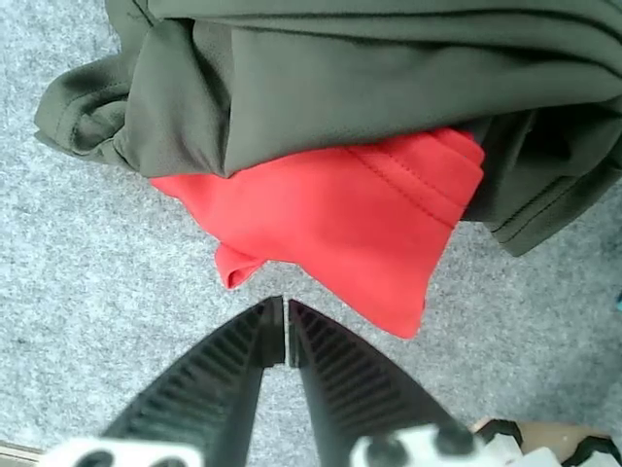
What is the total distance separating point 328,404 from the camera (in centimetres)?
9.0

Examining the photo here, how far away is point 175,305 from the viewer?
0.802ft

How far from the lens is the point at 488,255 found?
221 millimetres

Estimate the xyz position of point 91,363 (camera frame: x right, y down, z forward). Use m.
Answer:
(-0.128, 0.075, 0.259)

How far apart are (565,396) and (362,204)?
0.603 ft

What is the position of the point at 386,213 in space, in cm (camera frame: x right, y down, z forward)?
(2.4, -0.7, 13.7)

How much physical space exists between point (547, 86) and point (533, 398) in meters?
0.184

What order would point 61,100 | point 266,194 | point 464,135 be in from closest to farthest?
point 464,135 → point 266,194 → point 61,100

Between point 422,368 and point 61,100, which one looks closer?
point 61,100

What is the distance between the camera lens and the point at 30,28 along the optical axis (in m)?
0.207

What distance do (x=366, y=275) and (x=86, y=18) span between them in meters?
0.177

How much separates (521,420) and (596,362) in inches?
1.98

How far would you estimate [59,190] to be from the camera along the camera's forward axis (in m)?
0.230

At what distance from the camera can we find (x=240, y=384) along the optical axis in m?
0.094

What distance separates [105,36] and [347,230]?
0.504ft

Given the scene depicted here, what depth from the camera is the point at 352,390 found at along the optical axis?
0.093 metres

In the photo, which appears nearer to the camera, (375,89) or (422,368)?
(375,89)

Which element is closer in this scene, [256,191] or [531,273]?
[256,191]

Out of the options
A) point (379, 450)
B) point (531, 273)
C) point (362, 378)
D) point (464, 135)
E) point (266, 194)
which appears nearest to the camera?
point (379, 450)

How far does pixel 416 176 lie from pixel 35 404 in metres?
0.273

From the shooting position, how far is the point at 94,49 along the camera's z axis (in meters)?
0.208

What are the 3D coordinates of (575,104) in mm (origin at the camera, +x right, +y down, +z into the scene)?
(84, -41, 138)

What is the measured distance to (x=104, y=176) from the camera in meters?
0.226
